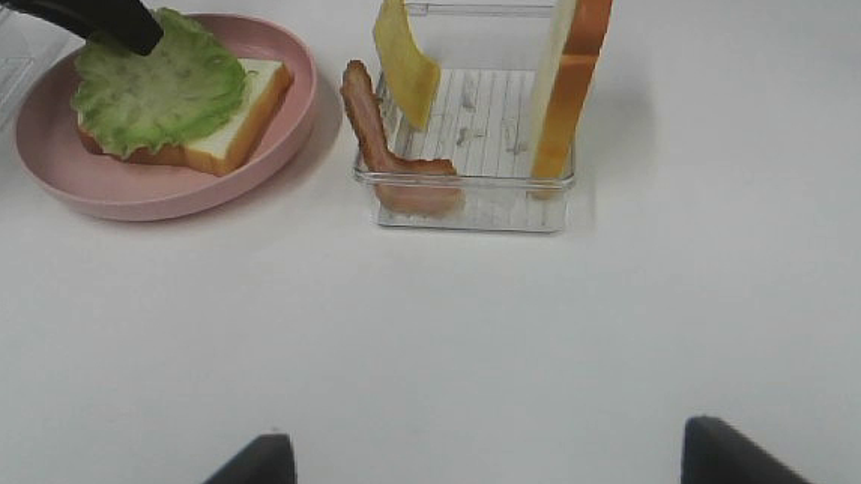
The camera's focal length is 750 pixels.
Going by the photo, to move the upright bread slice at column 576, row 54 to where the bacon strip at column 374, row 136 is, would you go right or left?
left

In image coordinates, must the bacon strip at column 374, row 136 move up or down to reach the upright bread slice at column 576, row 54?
up

